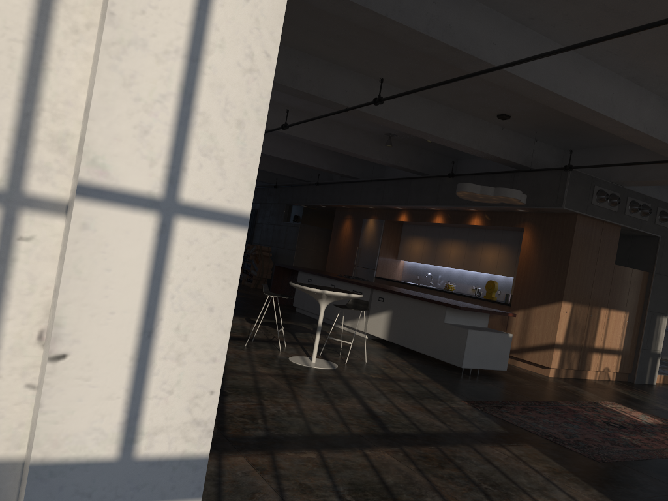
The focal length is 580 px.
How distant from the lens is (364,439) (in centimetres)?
447

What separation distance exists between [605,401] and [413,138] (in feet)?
20.2

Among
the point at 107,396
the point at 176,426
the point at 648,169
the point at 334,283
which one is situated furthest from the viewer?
the point at 334,283

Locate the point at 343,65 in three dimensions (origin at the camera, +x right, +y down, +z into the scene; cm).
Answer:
(-21, -272, 795)

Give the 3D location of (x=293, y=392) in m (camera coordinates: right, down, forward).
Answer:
(-0.63, 1.24, 5.56)

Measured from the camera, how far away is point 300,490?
3309 millimetres

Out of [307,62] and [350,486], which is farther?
[307,62]

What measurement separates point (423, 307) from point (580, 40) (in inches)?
178

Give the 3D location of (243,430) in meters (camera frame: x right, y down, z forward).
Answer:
(-0.83, 1.21, 4.18)

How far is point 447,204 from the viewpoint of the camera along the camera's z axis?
11.4m

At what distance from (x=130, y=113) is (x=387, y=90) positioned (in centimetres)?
752

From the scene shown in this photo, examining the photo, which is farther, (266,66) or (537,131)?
(537,131)

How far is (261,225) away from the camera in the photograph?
19.5 metres

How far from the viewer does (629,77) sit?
21.9 ft

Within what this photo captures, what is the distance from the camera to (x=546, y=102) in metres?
6.49

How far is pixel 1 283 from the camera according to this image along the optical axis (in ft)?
4.34

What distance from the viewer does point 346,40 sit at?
7.03 metres

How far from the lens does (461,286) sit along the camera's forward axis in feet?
41.5

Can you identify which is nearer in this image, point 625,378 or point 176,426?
point 176,426

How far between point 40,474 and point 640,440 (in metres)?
6.10

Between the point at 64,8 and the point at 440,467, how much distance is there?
368cm

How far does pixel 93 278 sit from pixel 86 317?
0.29 feet

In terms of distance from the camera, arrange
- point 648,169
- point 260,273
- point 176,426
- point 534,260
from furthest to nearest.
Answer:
point 260,273, point 534,260, point 648,169, point 176,426
